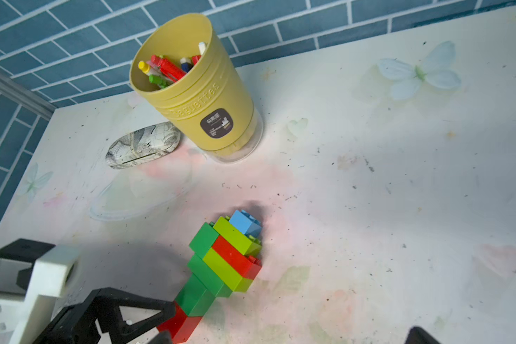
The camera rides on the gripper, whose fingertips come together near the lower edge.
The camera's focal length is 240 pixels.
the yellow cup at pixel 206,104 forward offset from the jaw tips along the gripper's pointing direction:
25.0 cm.
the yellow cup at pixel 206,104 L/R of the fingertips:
Left.
